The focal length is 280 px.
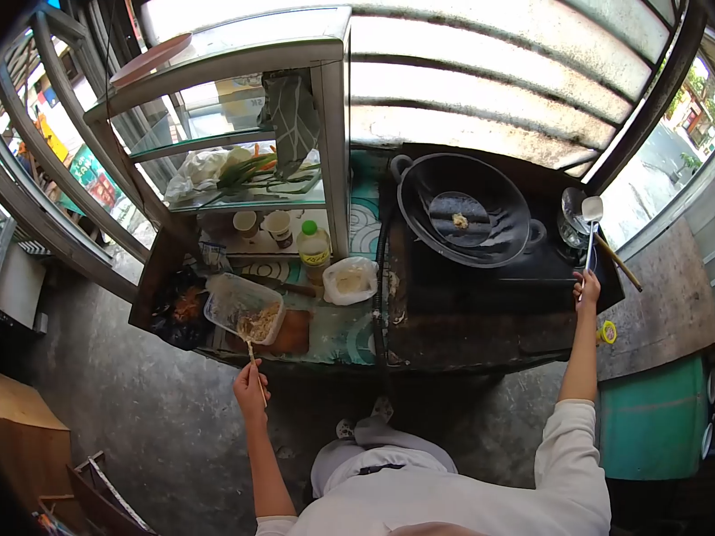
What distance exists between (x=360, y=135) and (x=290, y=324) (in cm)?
58.9

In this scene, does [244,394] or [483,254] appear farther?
[483,254]

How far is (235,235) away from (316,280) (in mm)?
271

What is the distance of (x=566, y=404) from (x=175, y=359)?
1845 mm

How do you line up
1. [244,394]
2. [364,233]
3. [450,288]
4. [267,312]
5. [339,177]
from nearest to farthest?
1. [244,394]
2. [339,177]
3. [267,312]
4. [450,288]
5. [364,233]

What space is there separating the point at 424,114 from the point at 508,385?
1548 mm

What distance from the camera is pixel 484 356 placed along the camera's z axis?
2.233 ft

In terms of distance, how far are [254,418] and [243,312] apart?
0.381 metres

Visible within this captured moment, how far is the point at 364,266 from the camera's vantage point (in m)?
0.707

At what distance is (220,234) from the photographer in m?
0.726

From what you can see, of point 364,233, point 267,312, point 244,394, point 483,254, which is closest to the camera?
point 244,394

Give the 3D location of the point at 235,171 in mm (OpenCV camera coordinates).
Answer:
(-301, -234, 596)

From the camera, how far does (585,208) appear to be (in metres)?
0.608

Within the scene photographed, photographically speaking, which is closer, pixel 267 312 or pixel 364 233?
pixel 267 312

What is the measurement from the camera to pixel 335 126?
1.262 ft

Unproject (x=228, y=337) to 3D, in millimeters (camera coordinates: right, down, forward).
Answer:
(-348, 186, 667)

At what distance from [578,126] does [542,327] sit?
69.8 centimetres

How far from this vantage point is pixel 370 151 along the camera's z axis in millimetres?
834

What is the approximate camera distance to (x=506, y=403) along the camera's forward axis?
1344 millimetres

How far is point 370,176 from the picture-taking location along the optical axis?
93.9 cm

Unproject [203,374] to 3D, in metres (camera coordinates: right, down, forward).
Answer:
(-0.923, 0.631, 1.366)

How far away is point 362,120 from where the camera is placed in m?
0.710
